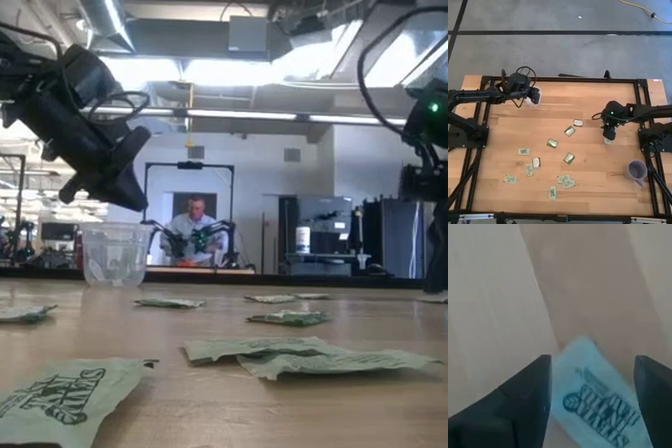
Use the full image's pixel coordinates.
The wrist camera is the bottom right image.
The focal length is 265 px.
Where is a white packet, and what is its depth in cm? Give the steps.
Position in the image: (599, 399)
Opposite edges: (570, 435), (629, 388)
Span in pixels = √((629 - 570)² + (435 - 388)²) = 75 px
Real span ≈ 3.4 cm
Depth = focal length · real span / span in pixels = 265 · 3.4 / 75 = 12.0 cm
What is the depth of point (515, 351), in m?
0.124
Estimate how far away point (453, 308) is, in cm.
12.8
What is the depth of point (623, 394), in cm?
11.6
